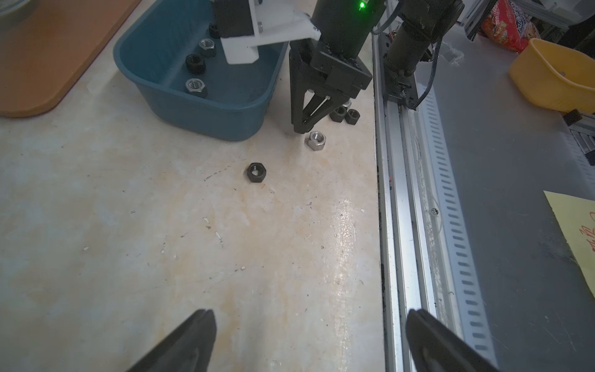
Guess how far the storage box at x=205, y=116 is from the lens. [mm] Leave out the unit.
234

Please check if the fingers are aligned to the silver nut at x=316, y=140 within 50 mm.
yes

The storage box at x=205, y=116 right of the gripper?
no

Please tell me the depth of the black nut at x=256, y=172 as seen from the camera. [mm] Leave out the unit.
257

how far left or right do the fingers have to go to be in line with the black nut at x=256, y=172
[mm] Leave out the unit. Use signs: + is right.
-59

Going 500 mm along the direction the fingers point: short of the silver nut at x=316, y=140 still?
no

